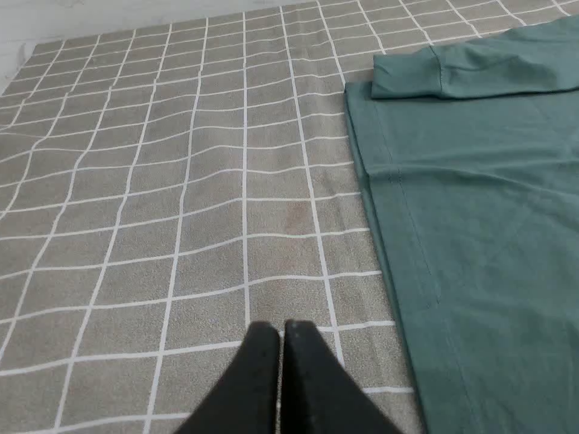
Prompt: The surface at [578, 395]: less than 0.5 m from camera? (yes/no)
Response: Yes

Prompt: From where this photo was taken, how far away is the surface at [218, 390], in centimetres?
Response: 8.5 cm

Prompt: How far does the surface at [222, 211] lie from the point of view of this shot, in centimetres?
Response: 37.8 cm

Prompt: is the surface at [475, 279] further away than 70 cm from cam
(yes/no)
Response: No

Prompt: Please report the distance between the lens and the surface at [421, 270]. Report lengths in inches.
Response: 12.3 in

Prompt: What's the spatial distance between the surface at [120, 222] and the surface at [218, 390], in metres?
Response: 0.324 m

